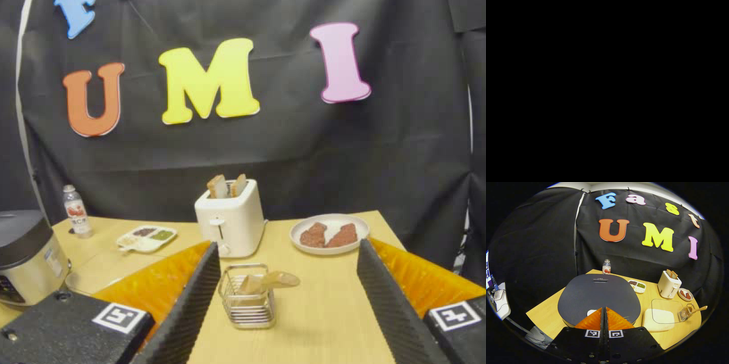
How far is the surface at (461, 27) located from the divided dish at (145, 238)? roughly 132.7 cm
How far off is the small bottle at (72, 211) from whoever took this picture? Estimated at 83.2 cm.
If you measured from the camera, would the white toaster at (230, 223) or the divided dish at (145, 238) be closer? The white toaster is closer to the camera.
